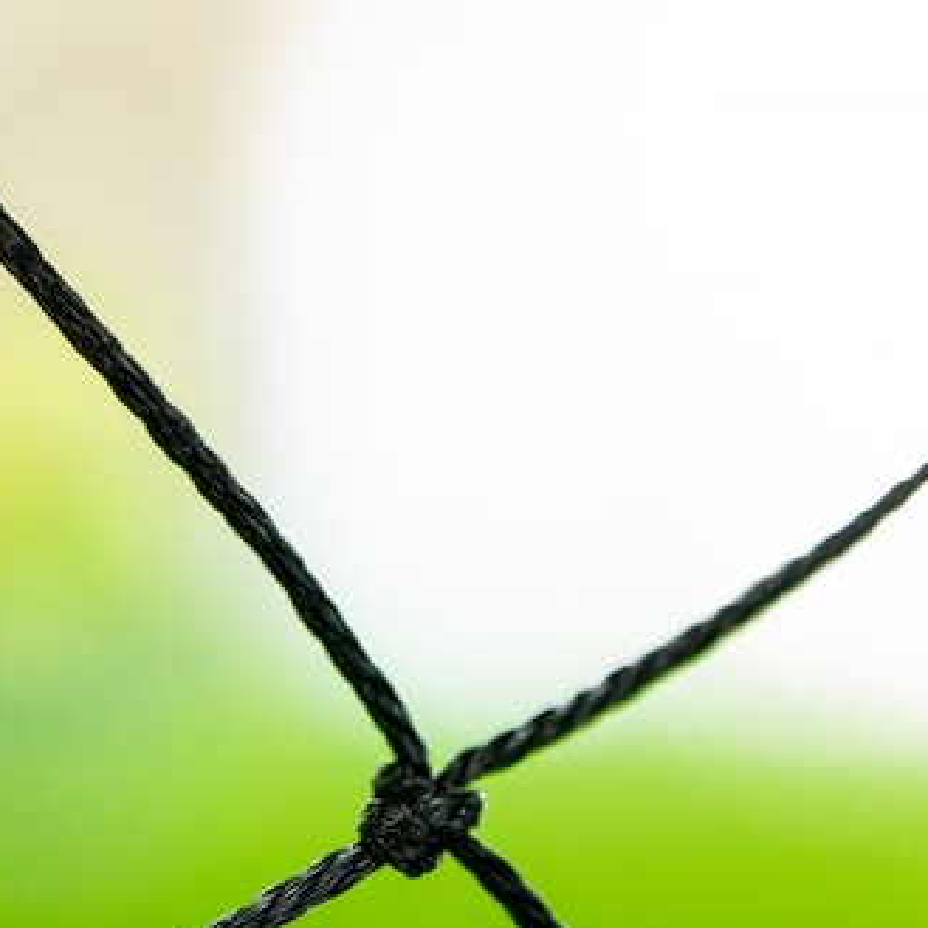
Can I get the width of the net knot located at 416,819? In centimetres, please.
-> 1 cm.
